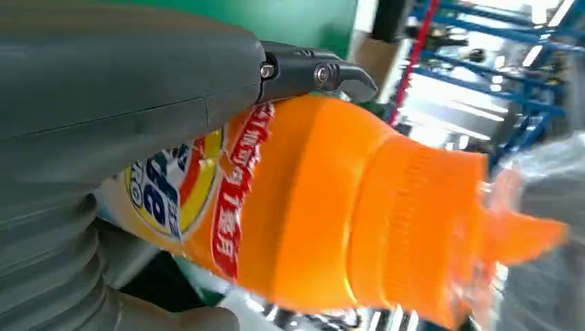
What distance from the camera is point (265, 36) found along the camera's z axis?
1.715ft
